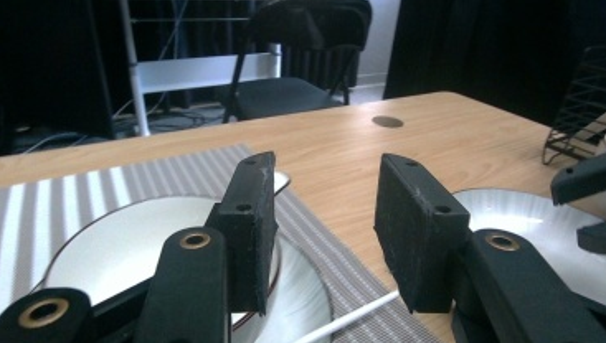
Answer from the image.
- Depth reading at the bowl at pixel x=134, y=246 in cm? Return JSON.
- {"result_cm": 21.5}
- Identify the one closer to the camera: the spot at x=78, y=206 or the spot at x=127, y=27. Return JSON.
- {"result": "spot at x=78, y=206"}
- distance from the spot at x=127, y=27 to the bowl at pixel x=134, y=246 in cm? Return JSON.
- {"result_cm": 159.3}
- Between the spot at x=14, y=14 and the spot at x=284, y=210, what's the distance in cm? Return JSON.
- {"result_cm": 165.7}
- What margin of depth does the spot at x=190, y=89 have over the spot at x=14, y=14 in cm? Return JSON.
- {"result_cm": 72.4}
